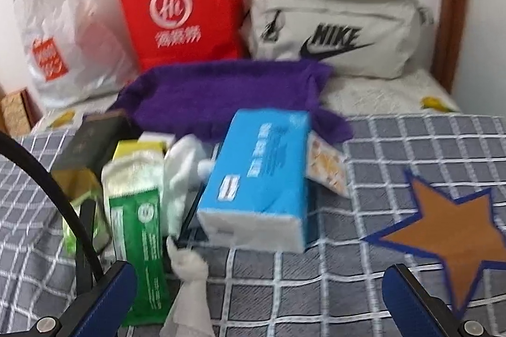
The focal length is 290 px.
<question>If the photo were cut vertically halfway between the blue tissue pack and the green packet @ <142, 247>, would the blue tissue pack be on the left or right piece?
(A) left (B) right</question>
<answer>B</answer>
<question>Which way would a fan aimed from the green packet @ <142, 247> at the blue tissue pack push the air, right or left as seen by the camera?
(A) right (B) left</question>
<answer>A</answer>
